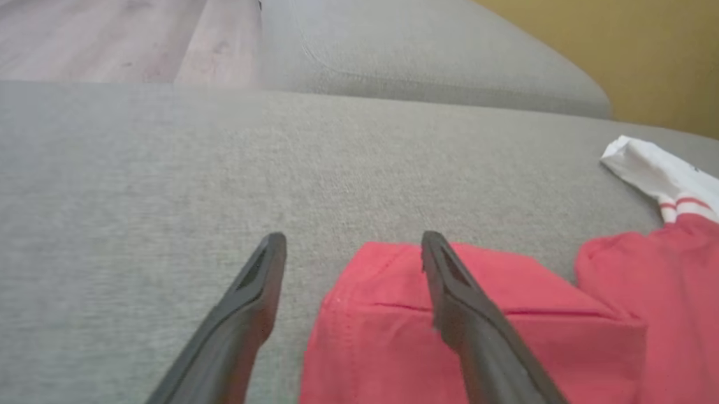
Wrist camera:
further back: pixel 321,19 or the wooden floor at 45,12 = The wooden floor at 45,12.
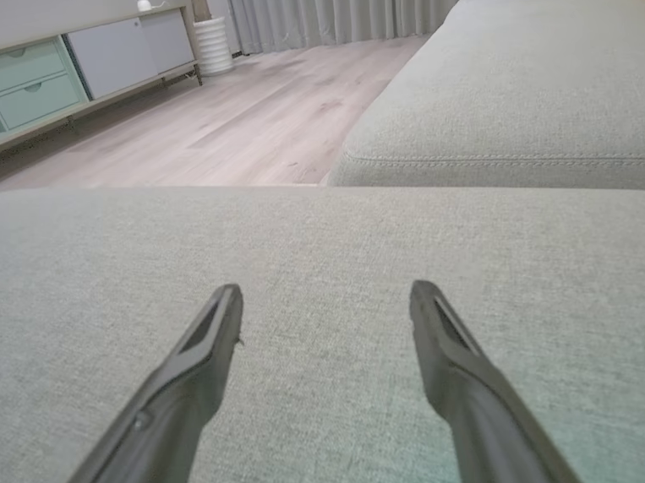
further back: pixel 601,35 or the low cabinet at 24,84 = The low cabinet at 24,84.
